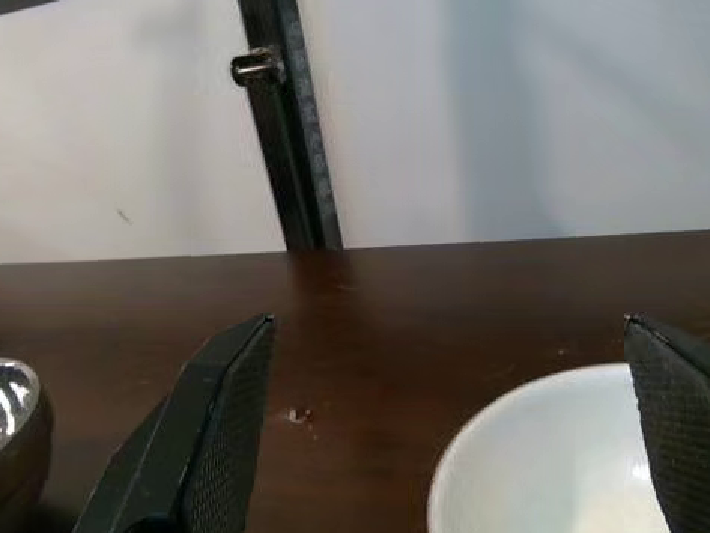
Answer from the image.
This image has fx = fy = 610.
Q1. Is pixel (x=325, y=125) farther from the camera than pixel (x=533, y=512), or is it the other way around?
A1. pixel (x=325, y=125)

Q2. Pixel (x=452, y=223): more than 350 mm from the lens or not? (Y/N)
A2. Y

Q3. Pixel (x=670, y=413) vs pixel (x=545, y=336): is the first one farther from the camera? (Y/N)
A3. N

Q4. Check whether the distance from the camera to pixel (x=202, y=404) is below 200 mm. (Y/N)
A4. Y

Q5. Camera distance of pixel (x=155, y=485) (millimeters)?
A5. 68

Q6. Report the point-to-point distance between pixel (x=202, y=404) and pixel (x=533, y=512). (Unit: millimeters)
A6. 183

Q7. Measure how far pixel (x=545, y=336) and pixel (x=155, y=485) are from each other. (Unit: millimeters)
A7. 349

